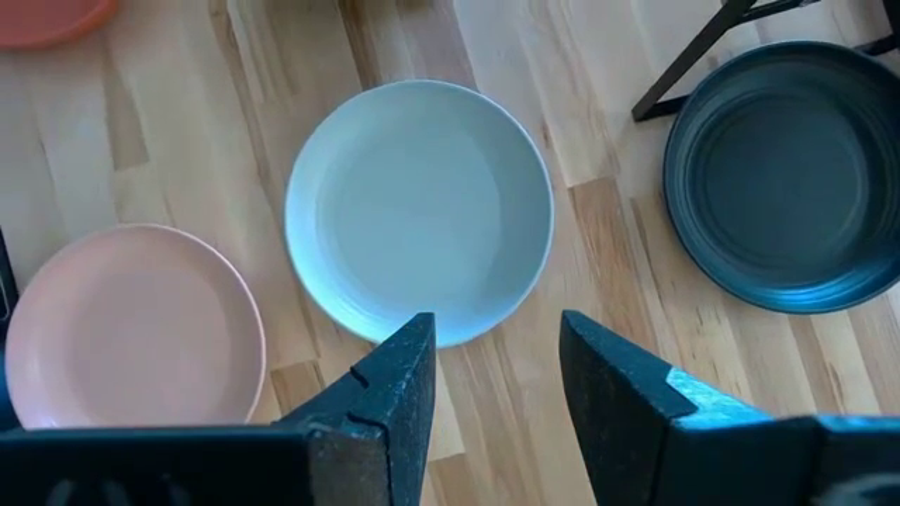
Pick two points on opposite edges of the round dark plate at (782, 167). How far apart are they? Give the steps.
True size ≈ 19.4 cm
Edges: (781, 44), (781, 309)
Size in the image = 309 - 44 = 265 px
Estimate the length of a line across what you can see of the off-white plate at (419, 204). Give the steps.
True size ≈ 19.6 cm
Edges: (286, 206), (553, 218)
Size in the image = √((553 - 286)² + (218 - 206)²) = 267 px
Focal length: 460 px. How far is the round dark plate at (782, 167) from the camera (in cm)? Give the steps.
Depth = focal length × true size / size in the image = 460 × 19.4 / 265 = 33.7 cm
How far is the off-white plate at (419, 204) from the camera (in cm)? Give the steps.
Depth = focal length × true size / size in the image = 460 × 19.6 / 267 = 33.8 cm
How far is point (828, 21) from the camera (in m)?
0.353
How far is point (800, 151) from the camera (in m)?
0.346
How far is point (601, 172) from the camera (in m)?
0.356
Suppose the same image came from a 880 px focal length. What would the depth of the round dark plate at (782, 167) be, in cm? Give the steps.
Depth = focal length × true size / size in the image = 880 × 19.4 / 265 = 64.4 cm
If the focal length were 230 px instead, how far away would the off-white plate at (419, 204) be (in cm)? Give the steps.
Depth = focal length × true size / size in the image = 230 × 19.6 / 267 = 16.9 cm
